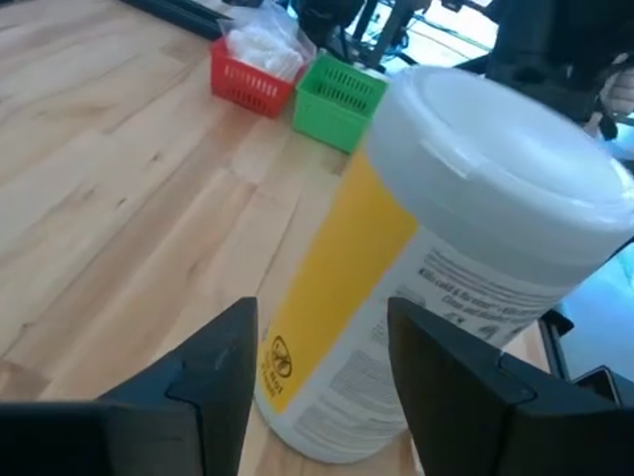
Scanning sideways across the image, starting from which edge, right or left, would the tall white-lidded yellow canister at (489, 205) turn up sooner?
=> Right.
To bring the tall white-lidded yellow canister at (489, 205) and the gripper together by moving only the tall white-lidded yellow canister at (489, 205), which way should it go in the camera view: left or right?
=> Left.
